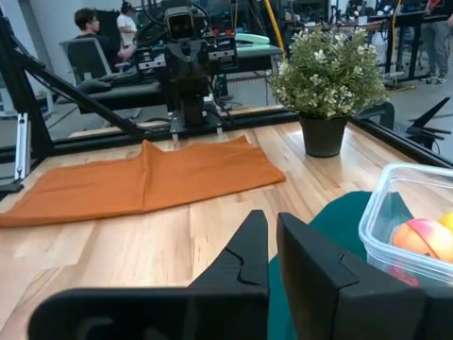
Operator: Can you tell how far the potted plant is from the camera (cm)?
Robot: approximately 47.7 centimetres
